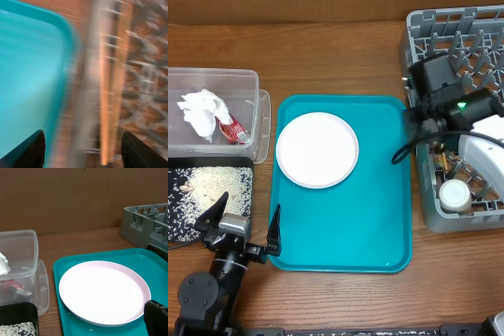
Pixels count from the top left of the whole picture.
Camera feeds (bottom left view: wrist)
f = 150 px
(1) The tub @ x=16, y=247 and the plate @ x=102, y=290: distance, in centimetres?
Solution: It's about 23.6 cm.
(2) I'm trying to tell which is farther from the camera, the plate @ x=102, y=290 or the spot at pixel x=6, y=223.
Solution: It would be the spot at pixel x=6, y=223.
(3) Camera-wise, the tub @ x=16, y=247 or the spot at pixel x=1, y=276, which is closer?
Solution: The spot at pixel x=1, y=276 is nearer.
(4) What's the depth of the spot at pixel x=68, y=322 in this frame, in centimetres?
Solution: I'd say 26.7 cm.
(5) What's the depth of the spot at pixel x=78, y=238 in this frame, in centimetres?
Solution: I'd say 58.5 cm.
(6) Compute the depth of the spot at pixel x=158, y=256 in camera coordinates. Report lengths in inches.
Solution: That's 17.4 in.
